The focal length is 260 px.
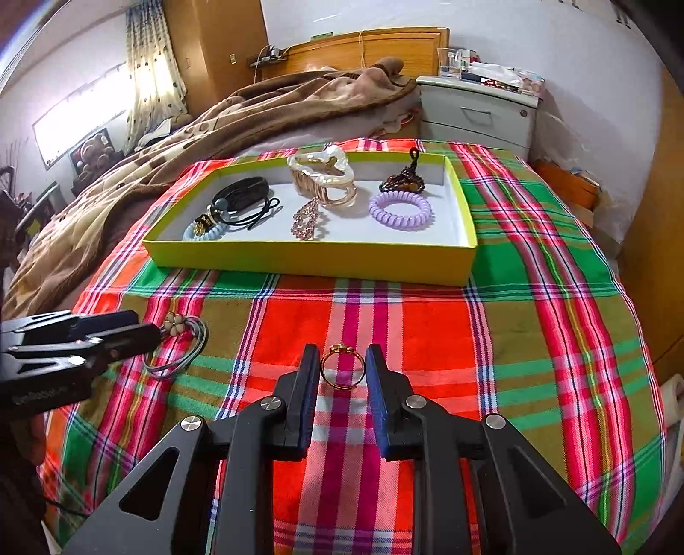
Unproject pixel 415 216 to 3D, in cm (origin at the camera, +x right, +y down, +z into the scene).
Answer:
(6.3, -5.9, 20.7)

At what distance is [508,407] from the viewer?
0.348 ft

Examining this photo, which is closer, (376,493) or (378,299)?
(376,493)

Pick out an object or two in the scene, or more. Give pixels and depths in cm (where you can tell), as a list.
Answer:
- yellow-green tray [308, 261]: 16.9 cm
- wooden headboard [364, 47]
- white nightstand [479, 111]: 59.5 cm
- beige flower [180, 342]: 15.7 cm
- gold ring [342, 367]
- purple coil tie [400, 210]

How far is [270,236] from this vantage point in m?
0.22

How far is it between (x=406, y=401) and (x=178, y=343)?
156 millimetres

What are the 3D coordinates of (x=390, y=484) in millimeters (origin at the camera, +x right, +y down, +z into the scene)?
(22, 89, 93)

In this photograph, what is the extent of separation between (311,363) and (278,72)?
6.905ft

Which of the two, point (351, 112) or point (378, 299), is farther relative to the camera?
point (351, 112)

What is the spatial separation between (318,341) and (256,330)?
4.0 centimetres

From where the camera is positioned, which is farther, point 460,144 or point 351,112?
point 351,112

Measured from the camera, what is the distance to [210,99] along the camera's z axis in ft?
4.75

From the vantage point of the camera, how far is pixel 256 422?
0.07 meters

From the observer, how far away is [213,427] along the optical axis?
2.66 inches

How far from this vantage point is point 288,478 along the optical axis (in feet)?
0.32

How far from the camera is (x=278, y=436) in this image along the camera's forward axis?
67 millimetres

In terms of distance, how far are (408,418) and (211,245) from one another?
0.17m

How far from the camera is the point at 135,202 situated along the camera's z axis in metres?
0.40
